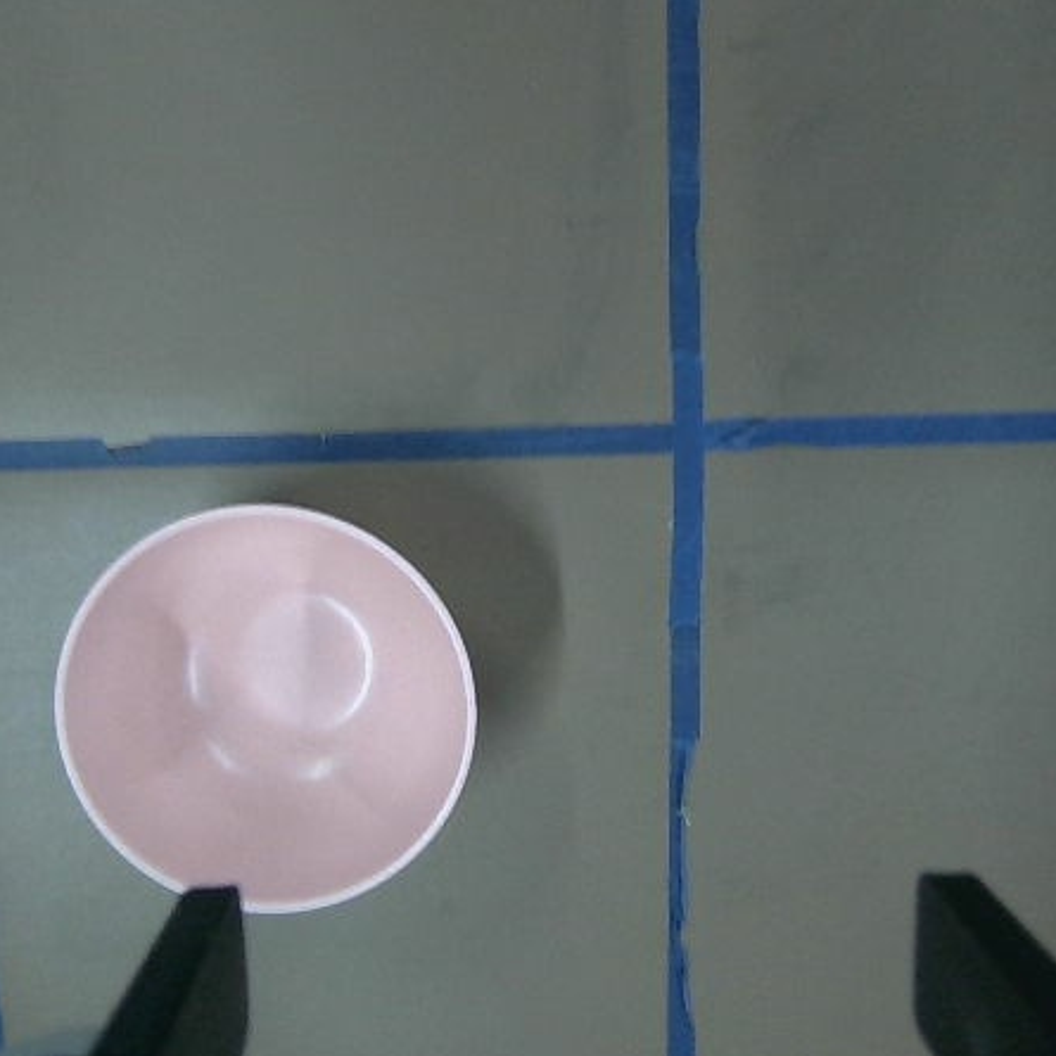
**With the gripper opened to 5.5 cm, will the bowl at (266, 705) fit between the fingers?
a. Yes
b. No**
b. No

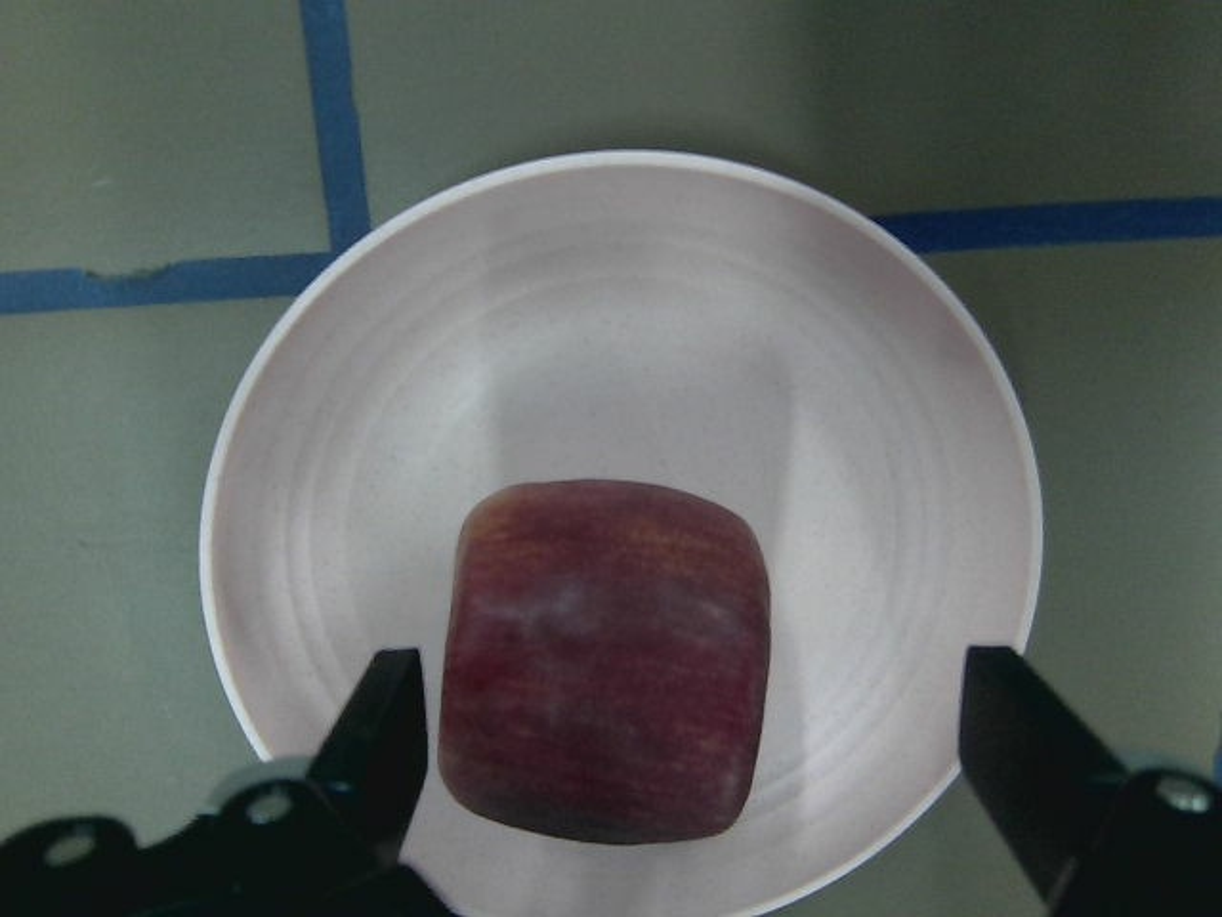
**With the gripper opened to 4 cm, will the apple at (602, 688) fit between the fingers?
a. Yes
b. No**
b. No

